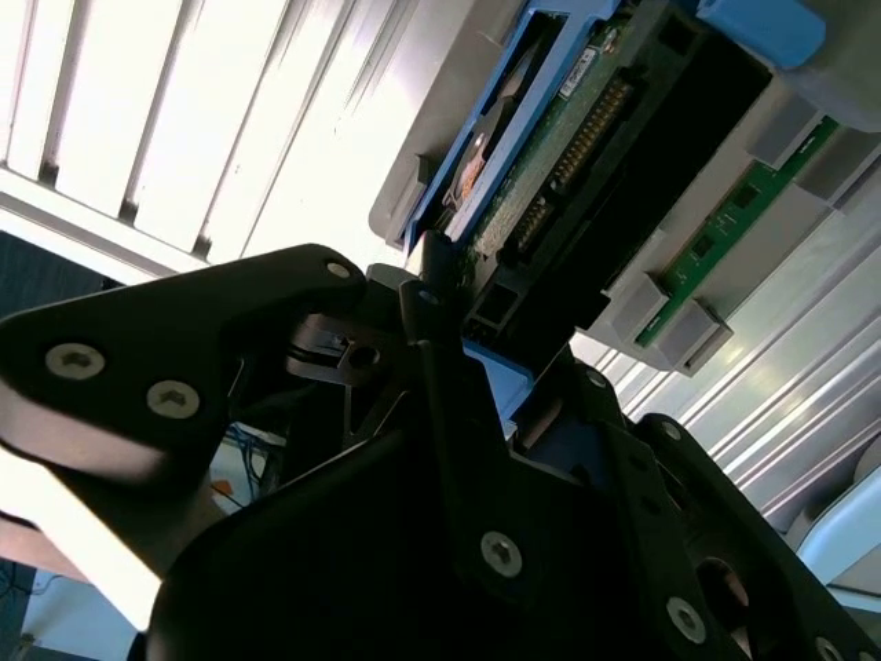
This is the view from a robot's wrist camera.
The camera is 10.7 in above the work surface.
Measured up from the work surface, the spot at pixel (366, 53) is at 0.0 in.
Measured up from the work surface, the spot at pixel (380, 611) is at 9.4 in.
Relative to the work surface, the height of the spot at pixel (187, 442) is 8.8 in.
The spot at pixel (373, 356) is 7.2 in above the work surface.
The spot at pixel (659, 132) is 6.5 in above the work surface.
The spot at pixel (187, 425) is 8.7 in above the work surface.
